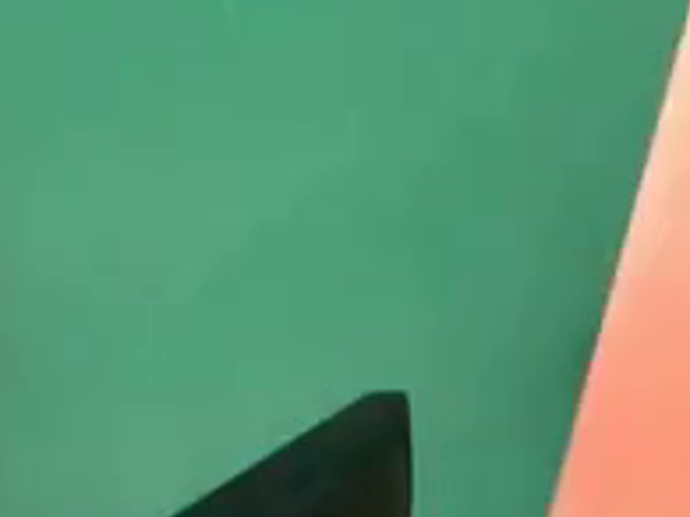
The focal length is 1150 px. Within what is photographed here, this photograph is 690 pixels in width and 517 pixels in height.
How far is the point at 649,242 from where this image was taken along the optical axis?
92 mm

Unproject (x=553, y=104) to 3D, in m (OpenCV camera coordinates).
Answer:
(0.021, -0.015, 0.112)

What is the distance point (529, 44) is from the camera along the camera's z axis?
113 millimetres

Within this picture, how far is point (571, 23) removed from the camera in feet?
0.36

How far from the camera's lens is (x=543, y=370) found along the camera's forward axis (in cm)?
11.6

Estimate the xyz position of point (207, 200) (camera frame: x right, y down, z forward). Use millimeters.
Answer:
(-15, -7, 137)

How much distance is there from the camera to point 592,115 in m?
0.11

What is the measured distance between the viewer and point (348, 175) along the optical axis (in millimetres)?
126

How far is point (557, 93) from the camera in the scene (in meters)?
0.11

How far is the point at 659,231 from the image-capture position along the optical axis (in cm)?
9.1

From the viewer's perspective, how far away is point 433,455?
0.408 ft
